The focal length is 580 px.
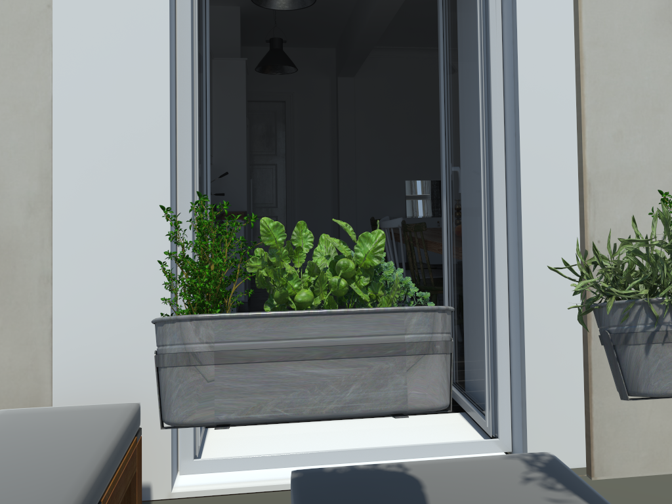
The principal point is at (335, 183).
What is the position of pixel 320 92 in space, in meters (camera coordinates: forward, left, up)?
(8.02, 0.21, 1.26)

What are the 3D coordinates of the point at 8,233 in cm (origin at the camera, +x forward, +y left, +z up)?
(174, 99, -15)

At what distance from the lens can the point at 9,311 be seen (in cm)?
173

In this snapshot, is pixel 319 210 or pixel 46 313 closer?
pixel 46 313

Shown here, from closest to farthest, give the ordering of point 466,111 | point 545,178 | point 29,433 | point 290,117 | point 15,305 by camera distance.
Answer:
point 29,433 → point 15,305 → point 545,178 → point 290,117 → point 466,111

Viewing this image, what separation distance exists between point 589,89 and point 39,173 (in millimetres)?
1818

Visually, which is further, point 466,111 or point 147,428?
point 466,111

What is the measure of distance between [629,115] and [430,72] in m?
6.37

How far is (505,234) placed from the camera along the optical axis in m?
2.16

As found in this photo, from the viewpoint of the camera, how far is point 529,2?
2.08m

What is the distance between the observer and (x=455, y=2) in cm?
1232

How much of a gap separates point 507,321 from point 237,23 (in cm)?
502

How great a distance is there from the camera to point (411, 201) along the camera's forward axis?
8.10 meters

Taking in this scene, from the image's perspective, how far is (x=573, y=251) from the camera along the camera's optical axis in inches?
81.2

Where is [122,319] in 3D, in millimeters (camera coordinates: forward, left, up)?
(1862, 688, -439)

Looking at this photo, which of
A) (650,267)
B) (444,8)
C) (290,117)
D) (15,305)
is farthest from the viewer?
(290,117)

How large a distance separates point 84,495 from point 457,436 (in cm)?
153

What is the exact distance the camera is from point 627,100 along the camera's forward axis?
201 cm

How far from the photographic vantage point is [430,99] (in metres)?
8.22

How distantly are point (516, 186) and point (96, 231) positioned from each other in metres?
1.45

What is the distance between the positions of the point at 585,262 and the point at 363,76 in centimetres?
725

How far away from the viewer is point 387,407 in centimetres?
86

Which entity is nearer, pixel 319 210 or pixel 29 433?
pixel 29 433
